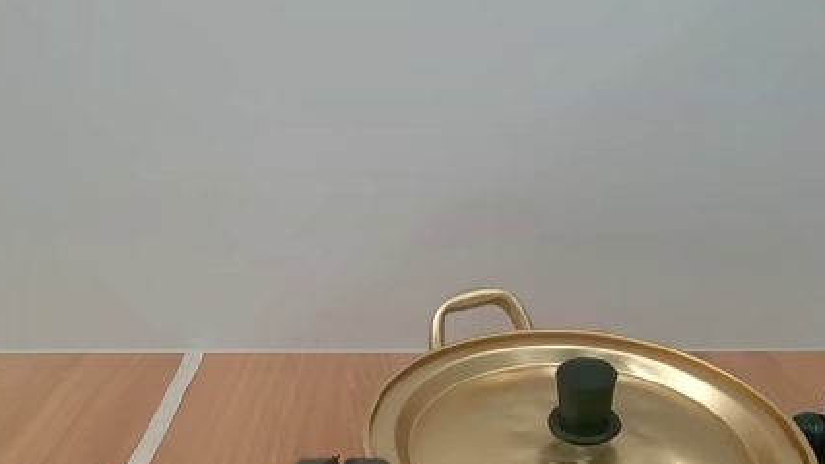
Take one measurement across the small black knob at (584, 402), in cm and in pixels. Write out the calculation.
Real span: about 3.2 cm
Endpoints: (584, 358), (584, 443)
Span in pixels = 443 - 358 = 85 px
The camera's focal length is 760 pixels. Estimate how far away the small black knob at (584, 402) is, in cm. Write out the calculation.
Depth = focal length * real span / span in pixels = 760 * 3.2 / 85 = 28.6 cm
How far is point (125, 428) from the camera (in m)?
0.427
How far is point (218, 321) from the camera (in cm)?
49.7
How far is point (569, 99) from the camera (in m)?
0.434
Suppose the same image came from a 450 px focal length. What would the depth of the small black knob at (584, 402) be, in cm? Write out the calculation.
Depth = focal length * real span / span in pixels = 450 * 3.2 / 85 = 16.9 cm
